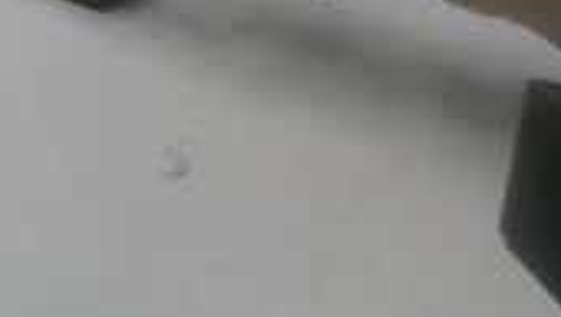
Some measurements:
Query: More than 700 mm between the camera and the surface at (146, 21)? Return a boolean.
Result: False
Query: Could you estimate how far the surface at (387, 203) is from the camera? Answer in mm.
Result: 318 mm.
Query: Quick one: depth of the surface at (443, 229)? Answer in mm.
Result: 314 mm.
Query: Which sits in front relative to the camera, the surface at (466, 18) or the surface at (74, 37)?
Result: The surface at (74, 37).
